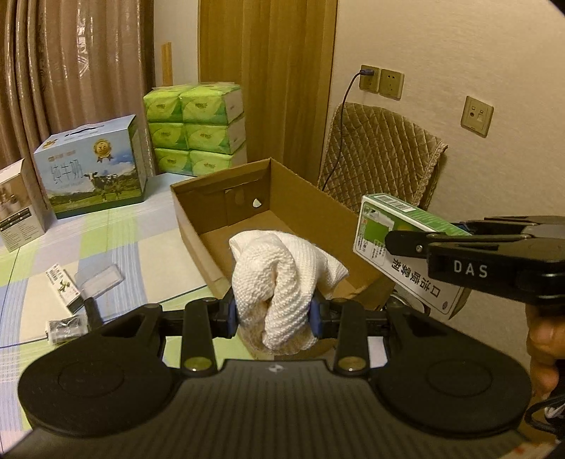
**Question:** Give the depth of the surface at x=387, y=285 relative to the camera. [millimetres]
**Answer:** Roughly 328 mm from the viewpoint.

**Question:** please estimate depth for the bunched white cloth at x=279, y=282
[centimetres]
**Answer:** I'd estimate 12.2 cm.

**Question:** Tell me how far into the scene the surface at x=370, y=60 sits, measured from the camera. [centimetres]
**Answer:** It's roughly 70.8 cm from the lens.

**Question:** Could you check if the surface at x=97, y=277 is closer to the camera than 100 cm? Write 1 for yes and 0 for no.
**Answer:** 1

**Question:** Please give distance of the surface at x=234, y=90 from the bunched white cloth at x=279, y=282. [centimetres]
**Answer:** Best guess: 57.2 cm.

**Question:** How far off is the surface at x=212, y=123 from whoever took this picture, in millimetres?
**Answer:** Looks like 592 mm.

